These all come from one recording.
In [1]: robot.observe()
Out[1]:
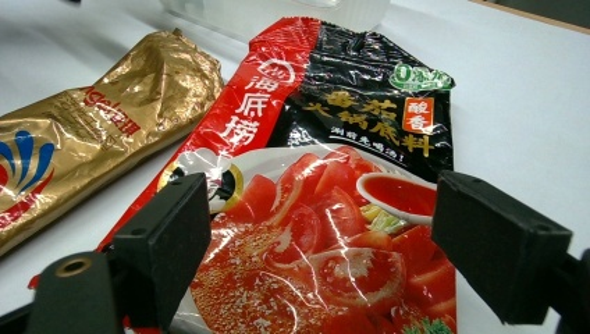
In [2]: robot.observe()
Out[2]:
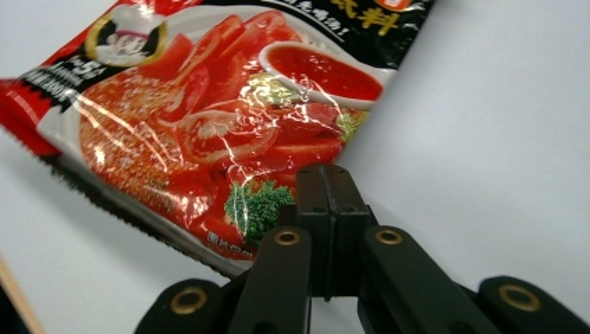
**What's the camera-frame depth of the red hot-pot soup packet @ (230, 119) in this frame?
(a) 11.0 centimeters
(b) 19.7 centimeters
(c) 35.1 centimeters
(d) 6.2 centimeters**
(a)

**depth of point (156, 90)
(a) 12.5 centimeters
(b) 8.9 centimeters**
(a)

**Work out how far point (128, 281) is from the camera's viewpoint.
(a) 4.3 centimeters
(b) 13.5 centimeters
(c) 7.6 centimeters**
(b)

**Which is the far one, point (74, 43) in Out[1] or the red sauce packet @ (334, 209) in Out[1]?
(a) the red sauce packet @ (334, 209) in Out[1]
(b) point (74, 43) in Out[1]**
(b)

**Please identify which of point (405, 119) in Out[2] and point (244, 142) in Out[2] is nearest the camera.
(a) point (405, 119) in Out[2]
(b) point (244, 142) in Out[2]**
(b)

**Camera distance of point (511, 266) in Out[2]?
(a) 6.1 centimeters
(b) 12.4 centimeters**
(b)

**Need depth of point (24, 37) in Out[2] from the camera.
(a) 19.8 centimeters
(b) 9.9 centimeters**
(a)

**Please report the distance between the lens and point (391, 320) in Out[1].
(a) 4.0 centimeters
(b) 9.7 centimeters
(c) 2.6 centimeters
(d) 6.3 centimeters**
(b)

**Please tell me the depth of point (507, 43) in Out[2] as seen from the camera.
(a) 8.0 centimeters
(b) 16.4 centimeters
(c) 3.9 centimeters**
(b)

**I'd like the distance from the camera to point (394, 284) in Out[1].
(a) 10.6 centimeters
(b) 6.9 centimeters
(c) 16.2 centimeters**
(a)

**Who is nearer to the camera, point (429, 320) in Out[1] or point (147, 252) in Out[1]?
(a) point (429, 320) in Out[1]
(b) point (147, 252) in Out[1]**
(b)

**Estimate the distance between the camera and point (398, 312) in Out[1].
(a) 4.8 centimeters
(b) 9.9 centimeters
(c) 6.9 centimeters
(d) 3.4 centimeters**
(b)

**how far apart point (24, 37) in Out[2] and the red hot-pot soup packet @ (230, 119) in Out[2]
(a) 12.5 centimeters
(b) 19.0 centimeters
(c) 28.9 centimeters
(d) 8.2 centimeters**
(b)

